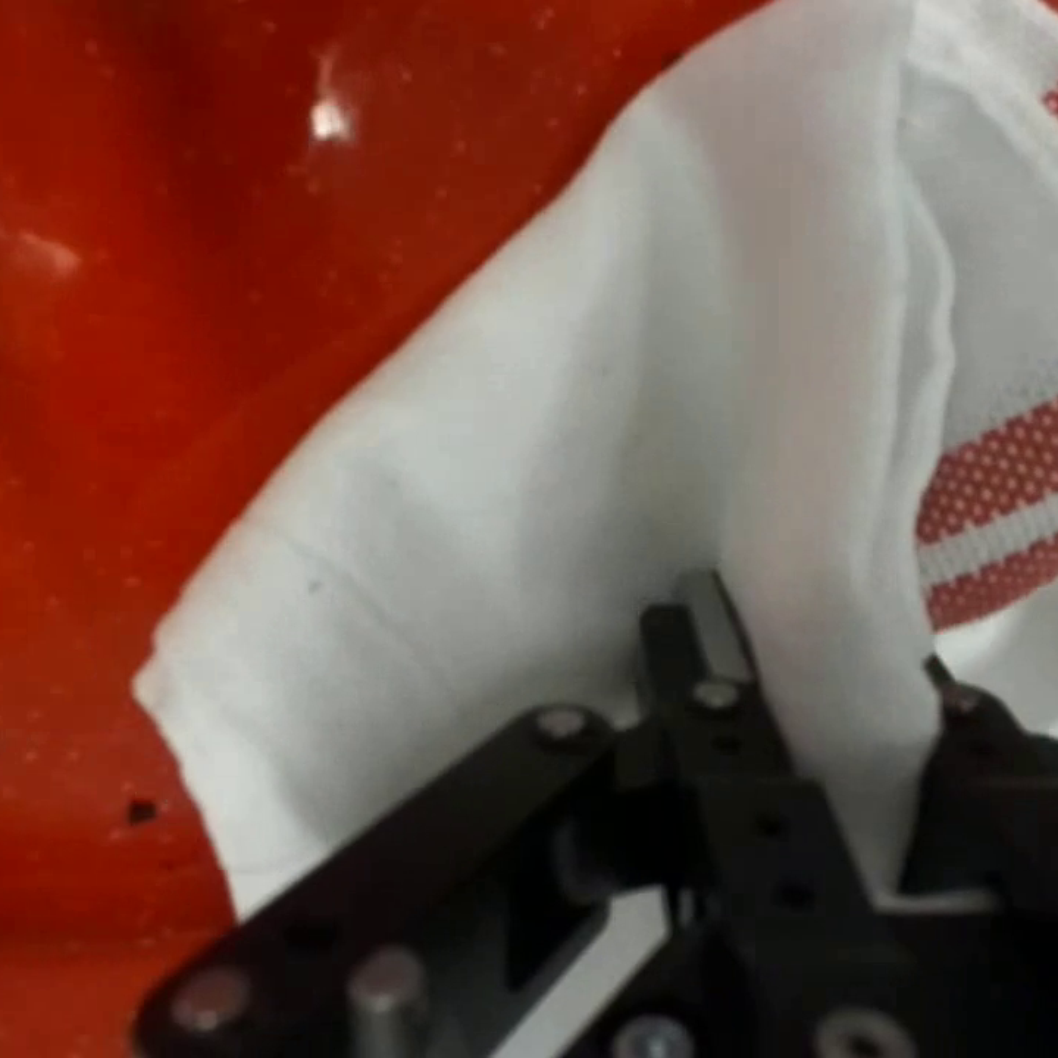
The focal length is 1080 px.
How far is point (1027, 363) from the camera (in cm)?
15.1
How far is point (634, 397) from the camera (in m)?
0.15
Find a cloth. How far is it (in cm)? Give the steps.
Pixel: (825, 362)
Endpoints: (455, 294), (935, 711)
Span in the image = sqrt((935 - 455)^2 + (711 - 294)^2) = 636 px
Real span ≈ 8.3 cm
Depth = focal length * real span / span in the image = 1080 * 8.3 / 636 = 14.1 cm
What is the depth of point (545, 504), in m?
0.15
